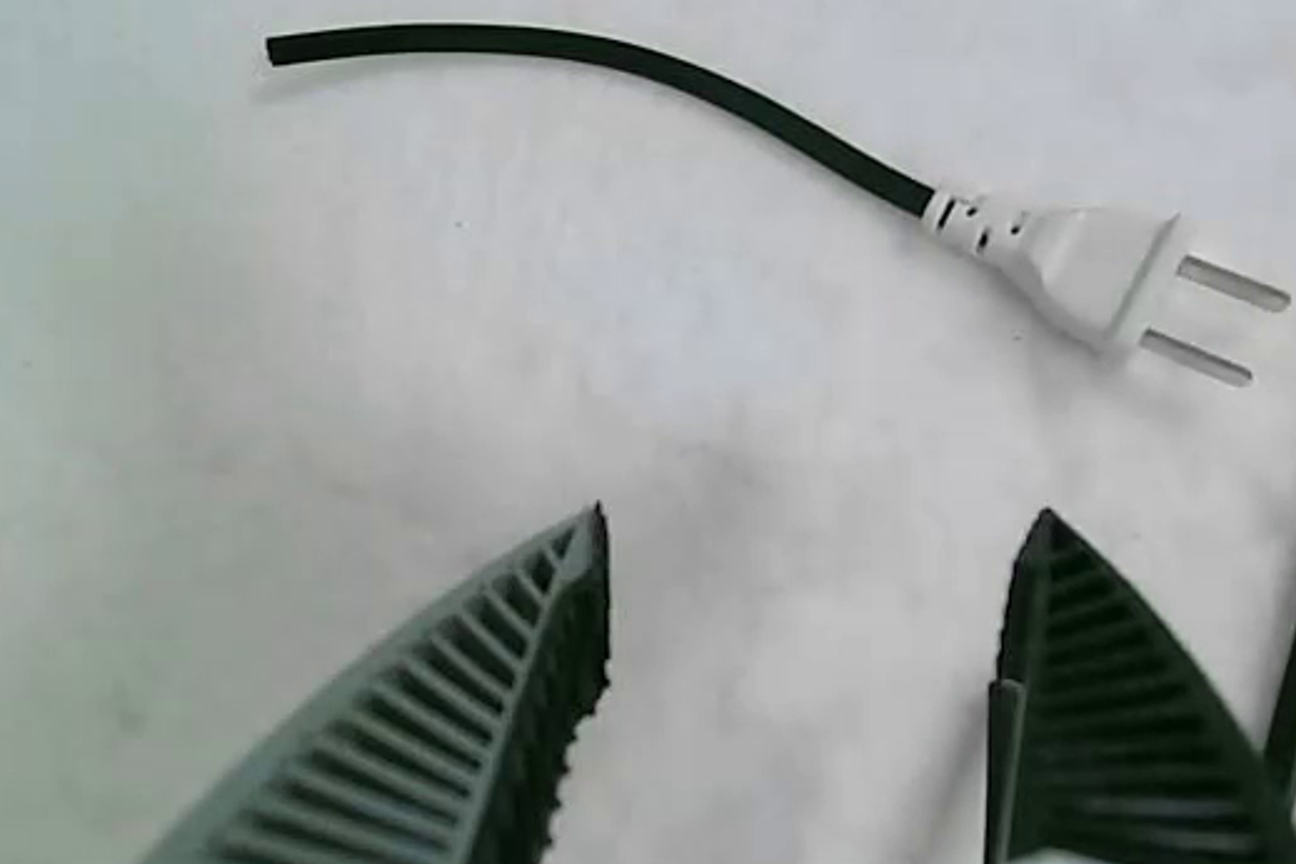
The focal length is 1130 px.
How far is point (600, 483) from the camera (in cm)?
18.6
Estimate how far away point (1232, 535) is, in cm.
16.6
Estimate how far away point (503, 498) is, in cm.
18.9
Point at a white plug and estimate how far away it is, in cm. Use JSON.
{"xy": [1097, 265], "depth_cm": 17.0}
